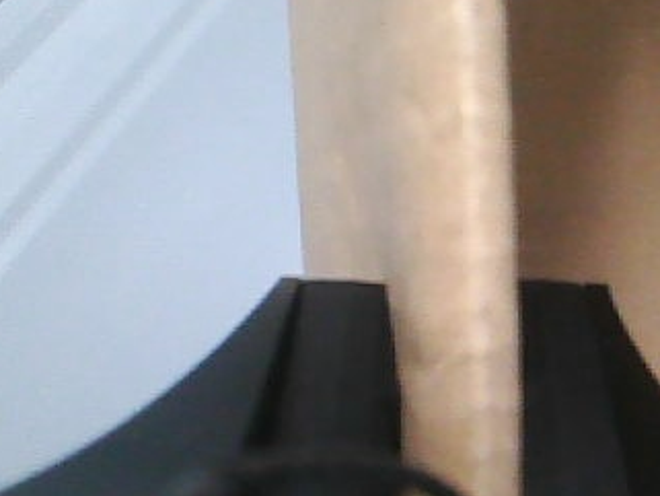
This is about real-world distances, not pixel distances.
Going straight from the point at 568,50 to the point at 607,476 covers 26.0 cm.
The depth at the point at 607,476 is 8.1 cm.
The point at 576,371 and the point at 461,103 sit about 2.7 cm from each other.
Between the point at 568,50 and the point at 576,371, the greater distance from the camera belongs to the point at 568,50.
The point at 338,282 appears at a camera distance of 11.1 cm.
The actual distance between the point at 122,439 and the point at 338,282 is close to 3.4 cm.
